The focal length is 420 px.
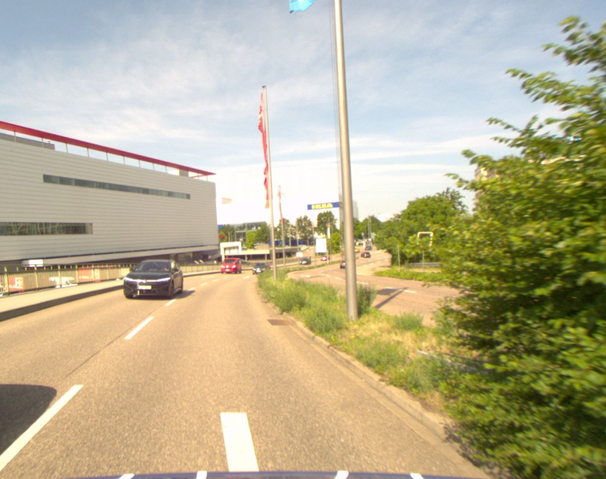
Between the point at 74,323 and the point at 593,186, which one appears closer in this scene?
the point at 593,186

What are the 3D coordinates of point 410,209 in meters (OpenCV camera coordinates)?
(18.06, -5.32, 83.94)

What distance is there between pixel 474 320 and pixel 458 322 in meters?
0.12

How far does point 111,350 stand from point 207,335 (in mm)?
2260

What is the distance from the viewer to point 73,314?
11.0 metres

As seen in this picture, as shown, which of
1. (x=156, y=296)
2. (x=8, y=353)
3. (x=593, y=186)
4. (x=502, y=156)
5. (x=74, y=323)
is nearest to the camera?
(x=593, y=186)

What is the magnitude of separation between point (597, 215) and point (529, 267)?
439 mm

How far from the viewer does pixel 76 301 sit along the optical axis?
13653 mm

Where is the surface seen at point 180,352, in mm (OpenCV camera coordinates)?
(-2223, 2019, 7062)

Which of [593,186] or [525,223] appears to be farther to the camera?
[525,223]

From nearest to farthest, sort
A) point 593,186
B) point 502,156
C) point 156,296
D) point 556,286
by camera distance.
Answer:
point 593,186 → point 556,286 → point 502,156 → point 156,296

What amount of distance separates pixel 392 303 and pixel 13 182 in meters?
75.7

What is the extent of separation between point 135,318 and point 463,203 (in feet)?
31.5

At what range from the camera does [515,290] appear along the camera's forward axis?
9.13 ft

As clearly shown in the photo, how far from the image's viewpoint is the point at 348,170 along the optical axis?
8668mm

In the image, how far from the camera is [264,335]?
29.7 feet

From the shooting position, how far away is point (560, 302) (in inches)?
105

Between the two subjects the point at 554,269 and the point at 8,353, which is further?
the point at 8,353

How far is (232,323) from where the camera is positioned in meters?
10.7

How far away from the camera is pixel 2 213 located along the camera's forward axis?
205 feet

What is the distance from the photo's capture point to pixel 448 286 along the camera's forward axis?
135 inches

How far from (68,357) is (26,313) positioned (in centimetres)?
509

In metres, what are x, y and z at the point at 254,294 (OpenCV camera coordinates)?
(-2.50, 2.63, 19.84)
